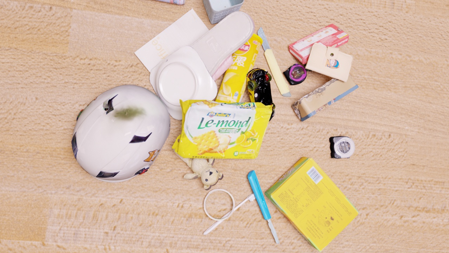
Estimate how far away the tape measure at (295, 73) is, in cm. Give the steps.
Edges: (287, 80), (304, 68)
True size ≈ 6.1 cm
Size in the image = √((304 − 287)² + (80 − 68)²) = 21 px
Focal length ≈ 320 px
Depth = focal length × true size ÷ size in the image = 320 × 6.1 ÷ 21 = 93.0 cm
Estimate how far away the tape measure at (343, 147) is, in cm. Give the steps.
Edges: (329, 147), (355, 147)
True size ≈ 7.3 cm
Size in the image = 355 − 329 = 26 px
Depth = focal length × true size ÷ size in the image = 320 × 7.3 ÷ 26 = 89.8 cm
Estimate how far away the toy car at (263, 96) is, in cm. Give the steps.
Edges: (263, 69), (269, 120)
True size ≈ 13.9 cm
Size in the image = √((269 − 263)² + (120 − 69)²) = 51 px
Depth = focal length × true size ÷ size in the image = 320 × 13.9 ÷ 51 = 87.2 cm
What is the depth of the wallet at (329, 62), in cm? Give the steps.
Edges: (309, 54), (350, 68)
True size ≈ 11.7 cm
Size in the image = √((350 − 309)² + (68 − 54)²) = 43 px
Depth = focal length × true size ÷ size in the image = 320 × 11.7 ÷ 43 = 87.1 cm
